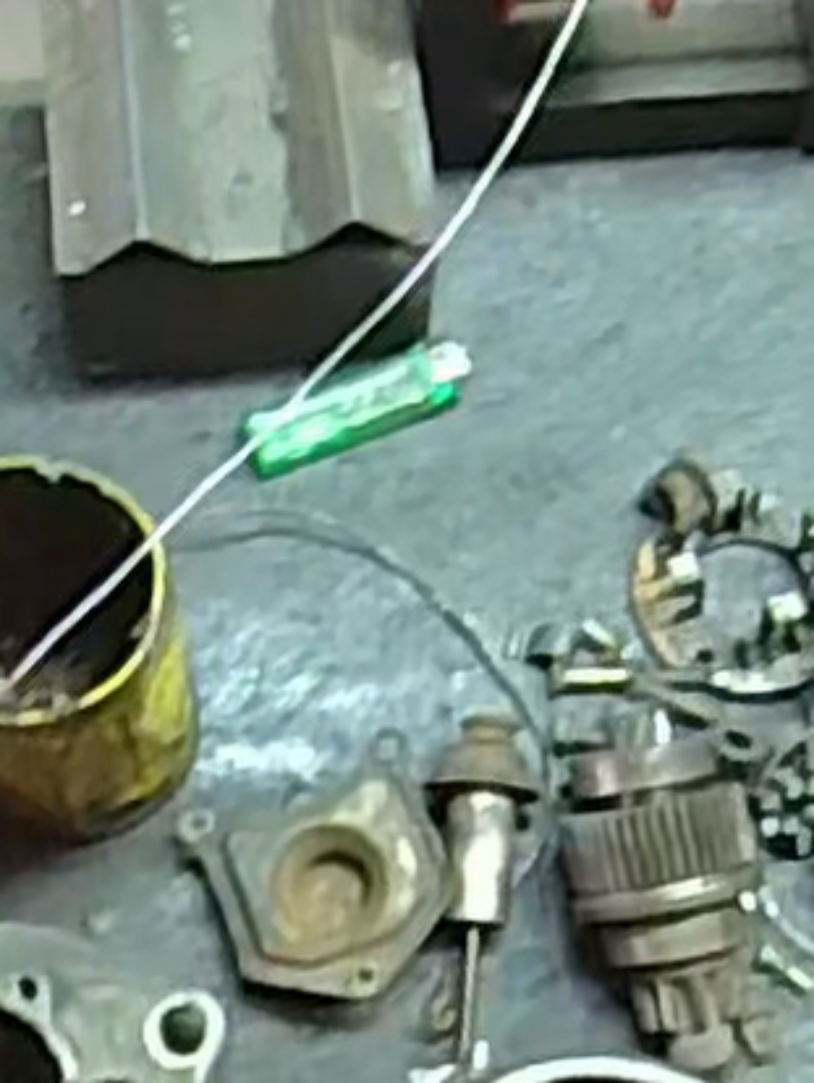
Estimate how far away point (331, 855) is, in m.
0.551
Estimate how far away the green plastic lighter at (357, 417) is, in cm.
63.5
